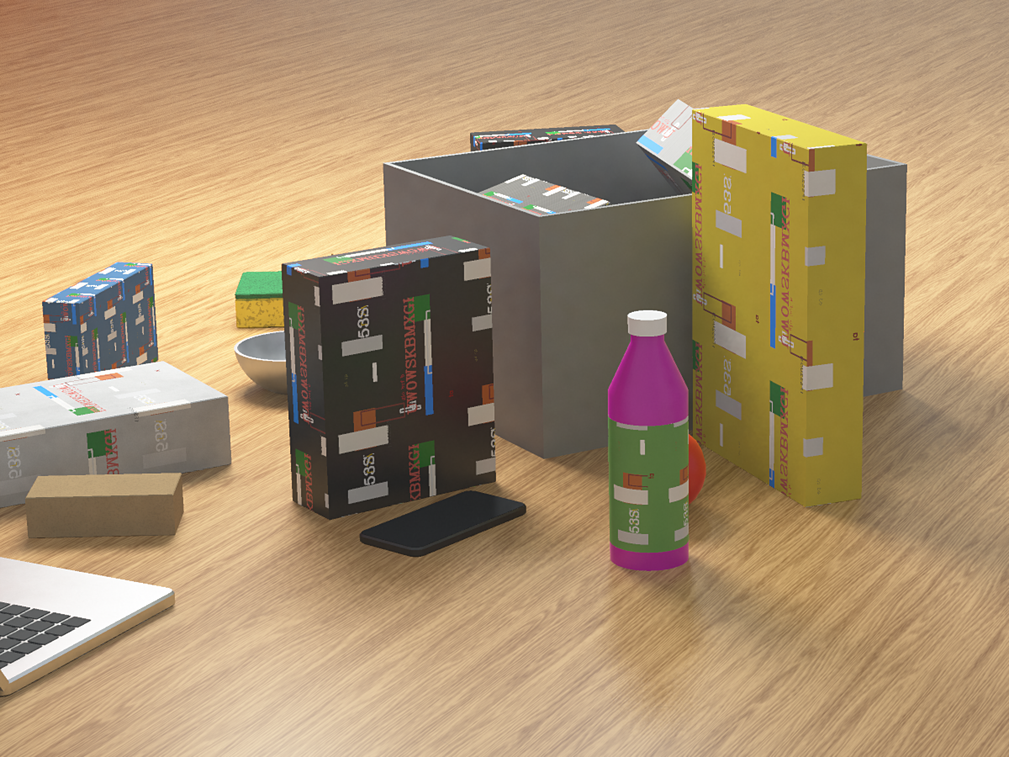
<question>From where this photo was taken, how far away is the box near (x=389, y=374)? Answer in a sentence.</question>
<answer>The photo places the box near (x=389, y=374) at a depth of 2.12 metres.</answer>
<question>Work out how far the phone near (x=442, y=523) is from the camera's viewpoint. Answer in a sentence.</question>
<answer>Looking through the camera, the phone near (x=442, y=523) is about 2.08 metres away.</answer>
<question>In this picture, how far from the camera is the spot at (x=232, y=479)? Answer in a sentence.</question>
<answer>Seen from the camera, the spot at (x=232, y=479) lies at a depth of 2.23 metres.</answer>
